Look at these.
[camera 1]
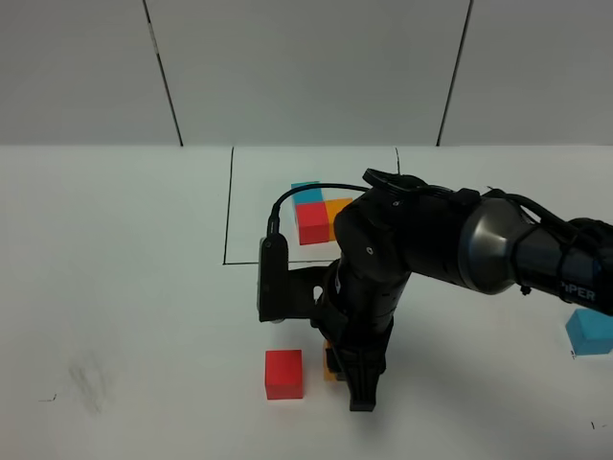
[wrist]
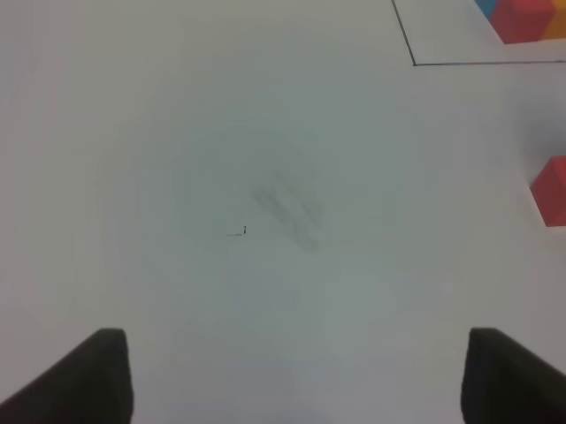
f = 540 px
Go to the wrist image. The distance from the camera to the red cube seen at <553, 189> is 417 millimeters.
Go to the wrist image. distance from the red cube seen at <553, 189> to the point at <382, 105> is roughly 155 millimeters
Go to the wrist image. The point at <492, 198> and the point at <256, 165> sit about 188 millimeters from each other.
